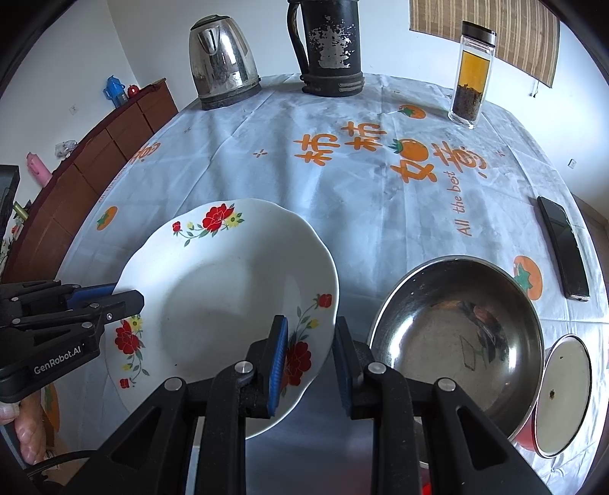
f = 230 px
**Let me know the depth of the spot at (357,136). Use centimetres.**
29.8 centimetres.

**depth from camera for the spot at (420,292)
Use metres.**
0.131 metres.

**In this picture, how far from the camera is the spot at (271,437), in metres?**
0.136 metres.

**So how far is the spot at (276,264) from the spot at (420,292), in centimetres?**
9.7 centimetres.

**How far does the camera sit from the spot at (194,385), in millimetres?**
70 millimetres.

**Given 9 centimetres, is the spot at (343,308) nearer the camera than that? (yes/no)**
No.

